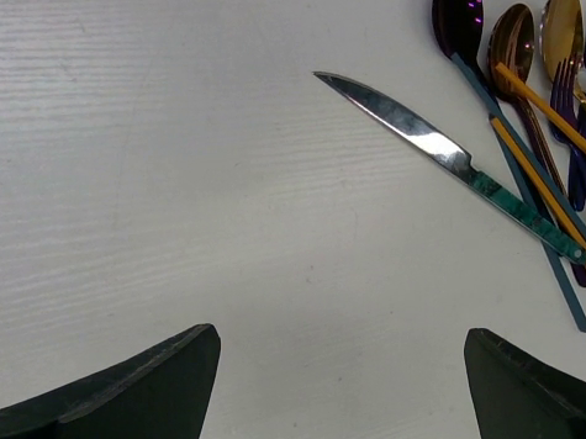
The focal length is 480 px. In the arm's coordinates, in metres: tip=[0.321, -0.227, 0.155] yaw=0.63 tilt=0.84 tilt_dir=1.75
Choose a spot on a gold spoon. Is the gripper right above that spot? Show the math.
Gold spoon: pixel (564, 16)
Spot straight below the gripper: (246, 278)
Offset right in the picture ≈ 0.198 m
Offset up in the picture ≈ 0.159 m
Picture right, in the arm's axes = (cos(yaw), sin(yaw)) = (cos(0.63), sin(0.63)) = (0.808, 0.589)
Picture up, in the arm's axes = (-sin(yaw), cos(yaw)) = (-0.589, 0.808)
Move = offset right × picture right + offset up × picture up = 0.198 × (0.808, 0.589) + 0.159 × (-0.589, 0.808) = (0.066, 0.245) m
Goal = tip + move = (0.321, -0.227) + (0.066, 0.245) = (0.387, 0.018) m
Length of the move = √(0.066² + 0.245²) = 0.254 m
Lined up (within 0.02 m)? 0.254 ≥ 0.02, so no
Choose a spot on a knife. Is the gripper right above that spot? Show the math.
Knife: pixel (450, 157)
Spot straight below the gripper: (246, 278)
Offset right in the picture ≈ 0.129 m
Offset up in the picture ≈ 0.070 m
Picture right, in the arm's axes = (cos(yaw), sin(yaw)) = (cos(0.63), sin(0.63)) = (0.808, 0.589)
Picture up, in the arm's axes = (-sin(yaw), cos(yaw)) = (-0.589, 0.808)
Move = offset right × picture right + offset up × picture up = 0.129 × (0.808, 0.589) + 0.070 × (-0.589, 0.808) = (0.063, 0.133) m
Goal = tip + move = (0.321, -0.227) + (0.063, 0.133) = (0.384, -0.094) m
Length of the move = √(0.063² + 0.133²) = 0.147 m
Lined up (within 0.02 m)? 0.147 ≥ 0.02, so no
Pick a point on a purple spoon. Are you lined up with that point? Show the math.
Purple spoon: pixel (458, 9)
Spot straight below the gripper: (246, 278)
Offset right in the picture ≈ 0.117 m
Offset up in the picture ≈ 0.151 m
Picture right, in the arm's axes = (cos(yaw), sin(yaw)) = (cos(0.63), sin(0.63)) = (0.808, 0.589)
Picture up, in the arm's axes = (-sin(yaw), cos(yaw)) = (-0.589, 0.808)
Move = offset right × picture right + offset up × picture up = 0.117 × (0.808, 0.589) + 0.151 × (-0.589, 0.808) = (0.006, 0.191) m
Goal = tip + move = (0.321, -0.227) + (0.006, 0.191) = (0.327, -0.036) m
Length of the move = √(0.006² + 0.191²) = 0.191 m
Lined up (within 0.02 m)? 0.191 ≥ 0.02, so no
